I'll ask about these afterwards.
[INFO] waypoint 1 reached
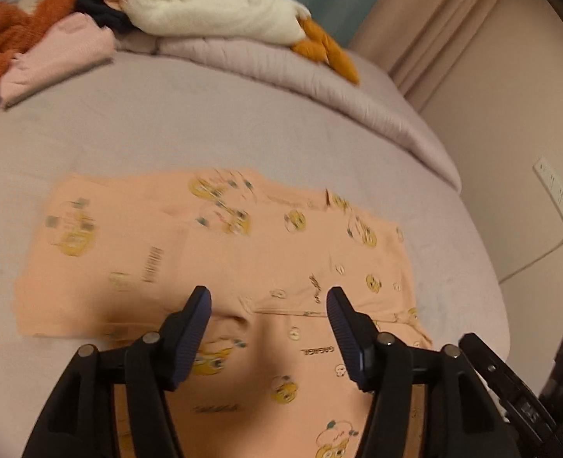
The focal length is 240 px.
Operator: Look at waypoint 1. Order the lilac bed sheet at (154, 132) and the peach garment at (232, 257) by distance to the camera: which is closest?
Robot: the peach garment
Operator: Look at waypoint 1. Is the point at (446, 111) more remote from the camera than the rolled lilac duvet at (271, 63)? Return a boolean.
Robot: true
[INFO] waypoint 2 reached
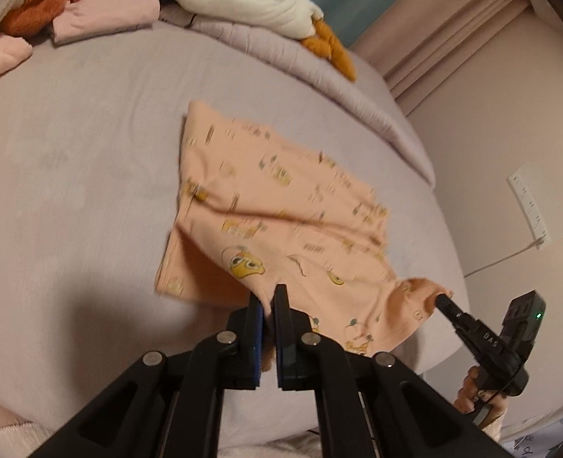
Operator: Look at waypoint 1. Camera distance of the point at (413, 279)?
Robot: 12.2 inches
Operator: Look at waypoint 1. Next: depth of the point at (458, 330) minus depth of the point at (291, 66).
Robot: -6.1 inches
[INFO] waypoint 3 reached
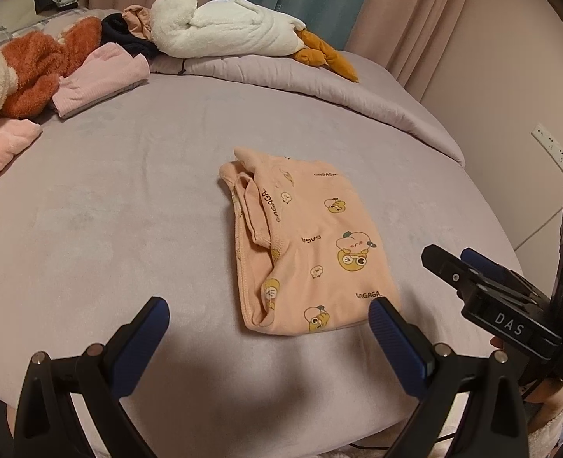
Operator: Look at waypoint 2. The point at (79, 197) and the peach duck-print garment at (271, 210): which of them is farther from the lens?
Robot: the peach duck-print garment at (271, 210)
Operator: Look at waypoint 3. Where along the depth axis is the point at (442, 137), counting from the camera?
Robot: 27.9 inches
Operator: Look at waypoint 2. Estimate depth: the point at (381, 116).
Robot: 26.7 inches
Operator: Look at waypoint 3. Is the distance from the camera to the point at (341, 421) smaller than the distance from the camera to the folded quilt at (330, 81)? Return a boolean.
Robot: true
